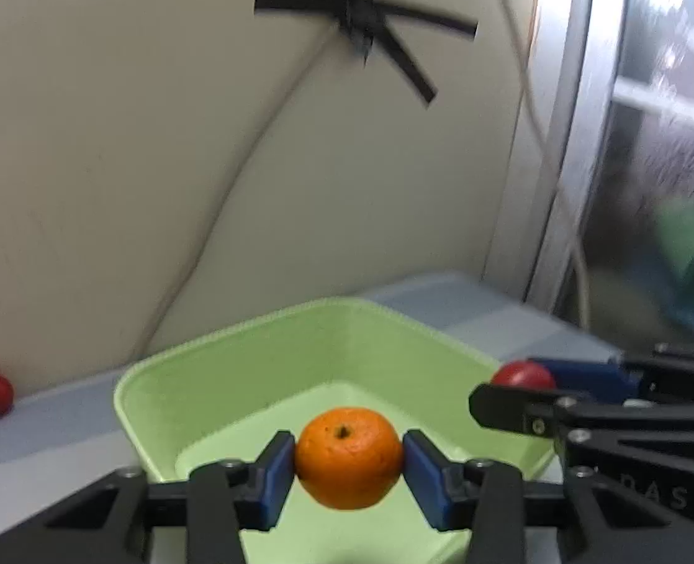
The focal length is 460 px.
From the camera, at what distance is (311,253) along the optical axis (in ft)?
1.281

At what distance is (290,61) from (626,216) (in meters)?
0.407

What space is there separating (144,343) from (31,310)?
93 mm

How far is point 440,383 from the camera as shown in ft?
0.856

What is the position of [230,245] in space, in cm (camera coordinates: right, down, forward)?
(-8.7, -2.8, 33.8)

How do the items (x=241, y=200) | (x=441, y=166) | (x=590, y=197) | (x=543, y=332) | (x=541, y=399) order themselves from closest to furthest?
1. (x=541, y=399)
2. (x=241, y=200)
3. (x=543, y=332)
4. (x=441, y=166)
5. (x=590, y=197)

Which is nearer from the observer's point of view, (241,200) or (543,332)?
(241,200)

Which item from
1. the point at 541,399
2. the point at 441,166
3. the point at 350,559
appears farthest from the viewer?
the point at 441,166

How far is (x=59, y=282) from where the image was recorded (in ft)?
0.857

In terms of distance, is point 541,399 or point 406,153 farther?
point 406,153

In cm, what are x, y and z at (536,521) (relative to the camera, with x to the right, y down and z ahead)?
(4.2, 5.2, 8.6)

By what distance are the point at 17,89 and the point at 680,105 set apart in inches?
22.75

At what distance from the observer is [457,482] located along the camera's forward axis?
0.104m

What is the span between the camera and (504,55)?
44.1 cm

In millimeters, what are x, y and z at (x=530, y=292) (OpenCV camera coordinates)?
(240, 11, 574)

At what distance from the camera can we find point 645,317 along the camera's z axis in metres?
0.475

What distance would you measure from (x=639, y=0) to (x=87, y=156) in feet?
1.831

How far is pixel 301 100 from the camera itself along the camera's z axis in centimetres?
32.4

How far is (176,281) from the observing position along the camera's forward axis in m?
0.321

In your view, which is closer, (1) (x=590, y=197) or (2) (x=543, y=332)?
(2) (x=543, y=332)

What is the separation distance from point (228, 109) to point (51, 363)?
0.213 metres

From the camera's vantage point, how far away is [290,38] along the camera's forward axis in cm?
29.7

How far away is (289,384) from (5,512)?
0.190m
